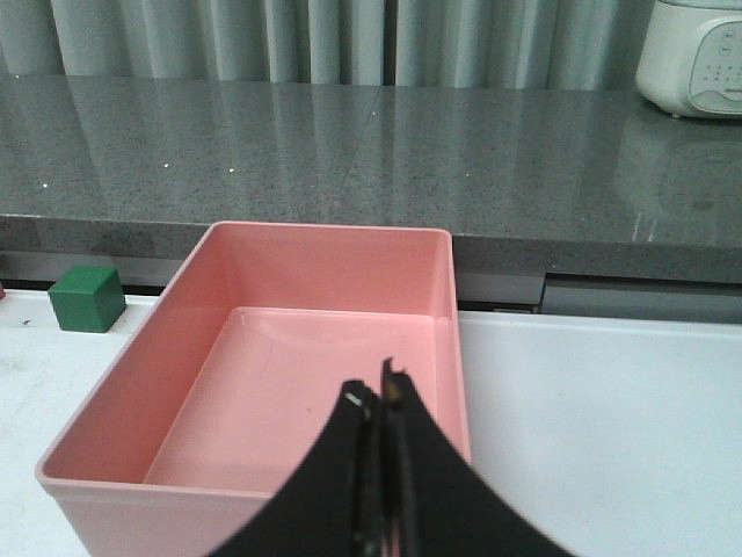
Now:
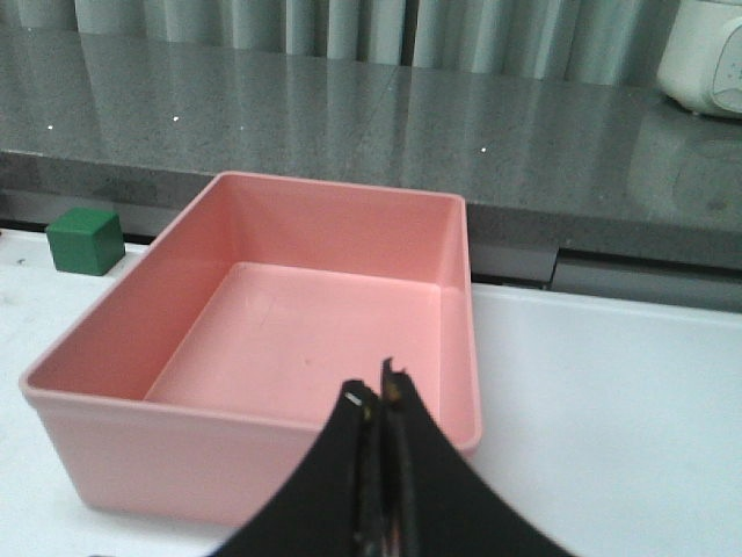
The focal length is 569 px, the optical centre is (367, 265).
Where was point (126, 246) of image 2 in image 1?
[127, 299]
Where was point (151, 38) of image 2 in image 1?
[137, 75]
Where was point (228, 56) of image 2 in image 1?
[214, 90]
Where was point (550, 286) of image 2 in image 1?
[539, 308]
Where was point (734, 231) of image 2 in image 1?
[714, 246]
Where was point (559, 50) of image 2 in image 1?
[538, 59]
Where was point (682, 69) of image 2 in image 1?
[659, 72]
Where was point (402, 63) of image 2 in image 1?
[385, 82]
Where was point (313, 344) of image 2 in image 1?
[313, 388]
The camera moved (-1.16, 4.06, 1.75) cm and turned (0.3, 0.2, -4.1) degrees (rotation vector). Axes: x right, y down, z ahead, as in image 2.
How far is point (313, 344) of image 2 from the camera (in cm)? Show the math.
In image 1: (313, 388)
Lens distortion: small
With the camera's turn undone = (313, 388) rotated by (-0.3, -0.2, 4.1) degrees = (302, 387)
Shift in y = 387 − 344 = 43 px
Pixels from centre = 387 − 265 = 122 px
Depth = (focal length × move down − pixels from centre × move ahead) ÷ shift = (569 × 4.06 − 122 × 1.75) ÷ 43 = (2310.14 − 213.5) ÷ 43 = 2096.64 ÷ 43 = 48.8 cm
